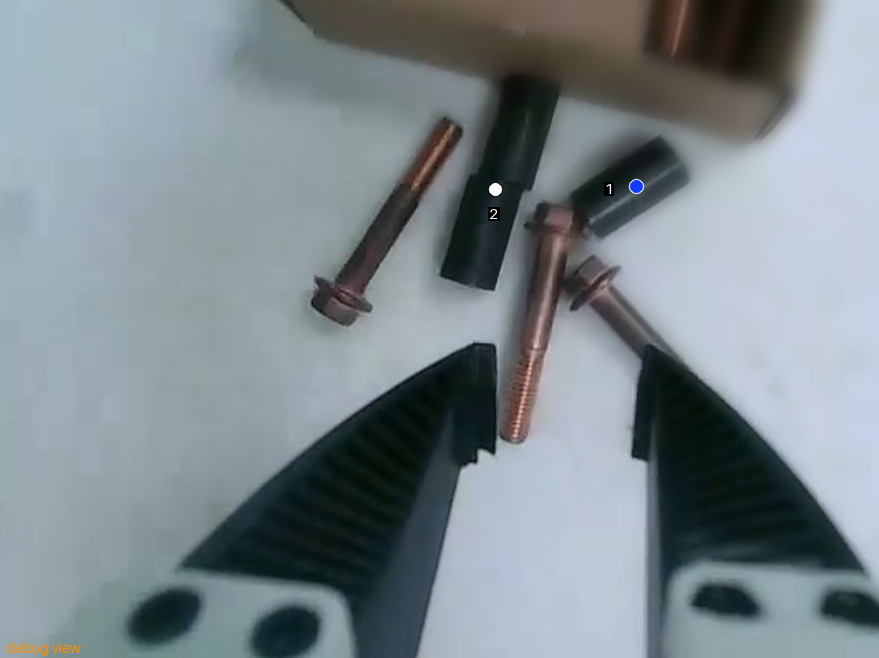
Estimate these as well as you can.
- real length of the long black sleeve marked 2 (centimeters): 6.4
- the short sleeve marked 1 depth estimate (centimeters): 21.3
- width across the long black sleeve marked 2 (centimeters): 1.6
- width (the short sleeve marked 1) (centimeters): 1.6
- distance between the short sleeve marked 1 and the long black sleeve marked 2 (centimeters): 4.1
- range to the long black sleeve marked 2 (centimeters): 21.9
